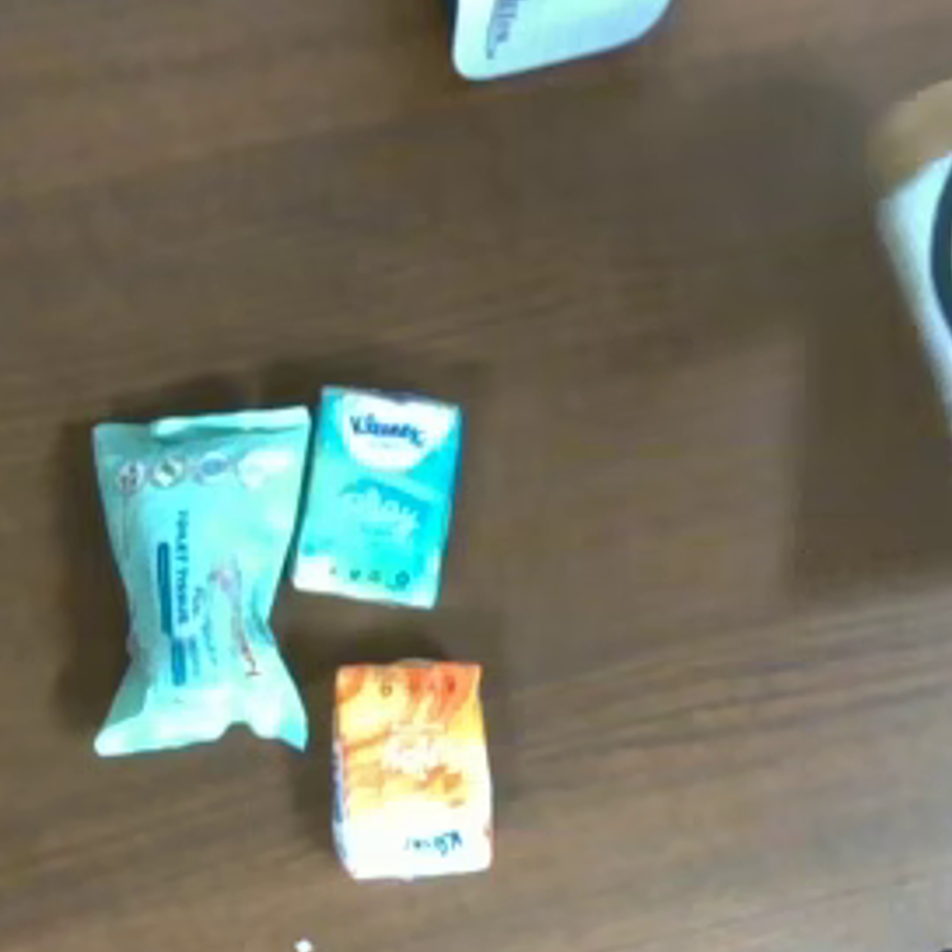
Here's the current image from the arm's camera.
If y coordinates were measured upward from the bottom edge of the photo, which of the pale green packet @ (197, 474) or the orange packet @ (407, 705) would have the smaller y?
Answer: the orange packet
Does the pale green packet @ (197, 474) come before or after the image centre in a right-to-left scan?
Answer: after
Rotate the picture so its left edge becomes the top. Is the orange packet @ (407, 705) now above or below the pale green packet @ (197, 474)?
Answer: below
